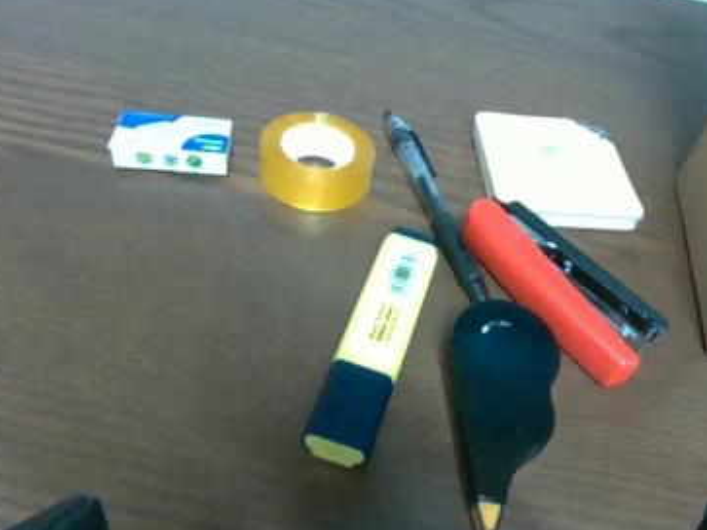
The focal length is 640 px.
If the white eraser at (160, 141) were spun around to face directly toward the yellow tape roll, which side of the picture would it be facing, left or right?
right
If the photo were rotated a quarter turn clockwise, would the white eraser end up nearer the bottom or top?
top
